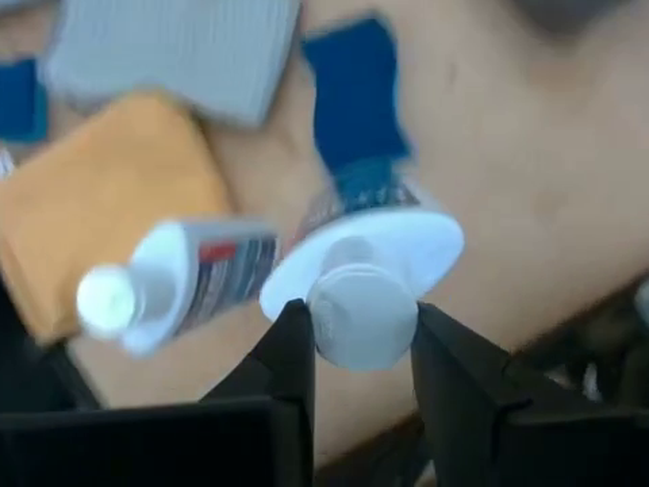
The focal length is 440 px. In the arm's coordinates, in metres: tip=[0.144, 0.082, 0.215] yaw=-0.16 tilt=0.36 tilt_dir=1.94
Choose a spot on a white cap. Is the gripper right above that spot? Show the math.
White cap: pixel (361, 302)
Going straight down, the gripper lands at: (371, 320)
Offset right in the image ~ -0.001 m
Offset up in the image ~ 0.006 m
Image right, in the arm's axes = (cos(yaw), sin(yaw)) = (cos(-0.16), sin(-0.16)) = (0.987, -0.159)
Image up, in the arm's axes = (-sin(yaw), cos(yaw)) = (0.159, 0.987)
Move = offset right * image right + offset up * image up = -0.001 * (0.987, -0.159) + 0.006 * (0.159, 0.987) = (0.000, 0.006) m
New position = tip + move = (0.144, 0.082) + (0.000, 0.006) = (0.144, 0.088) m
Length of the move = sqrt(0.000**2 + 0.006**2) = 0.006 m
Lined up (within 0.02 m)? 0.006 < 0.02, so yes
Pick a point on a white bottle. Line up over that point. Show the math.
White bottle: pixel (196, 271)
Going straight down, the gripper lands at: (371, 320)
Offset right in the image ~ -0.091 m
Offset up in the image ~ 0.001 m
Image right, in the arm's axes = (cos(yaw), sin(yaw)) = (cos(-0.16), sin(-0.16)) = (0.987, -0.159)
Image up, in the arm's axes = (-sin(yaw), cos(yaw)) = (0.159, 0.987)
Move = offset right * image right + offset up * image up = -0.091 * (0.987, -0.159) + 0.001 * (0.159, 0.987) = (-0.090, 0.015) m
New position = tip + move = (0.144, 0.082) + (-0.090, 0.015) = (0.054, 0.097) m
Length of the move = sqrt((-0.090)**2 + 0.015**2) = 0.091 m
Lined up already (within 0.02 m)? 0.091 >= 0.02, so no
